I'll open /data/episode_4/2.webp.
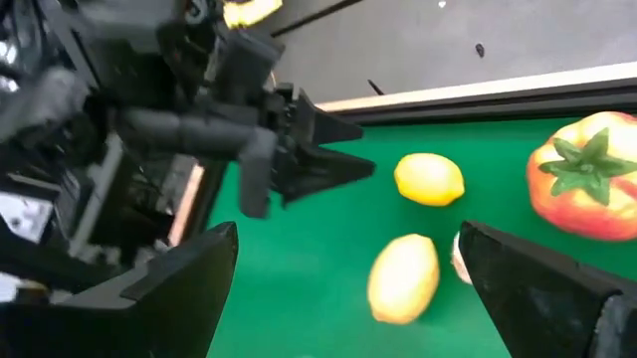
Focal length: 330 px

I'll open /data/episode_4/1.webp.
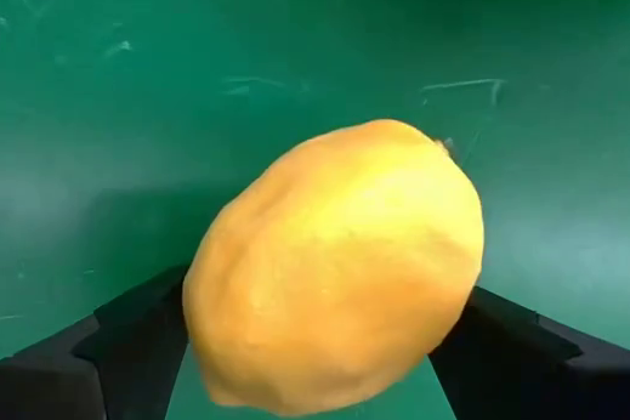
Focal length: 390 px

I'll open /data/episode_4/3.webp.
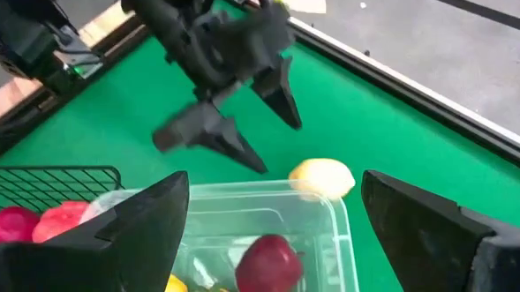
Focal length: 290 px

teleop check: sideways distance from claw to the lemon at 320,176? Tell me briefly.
It's 7.4 cm right.
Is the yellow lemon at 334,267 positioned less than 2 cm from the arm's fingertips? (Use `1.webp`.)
no
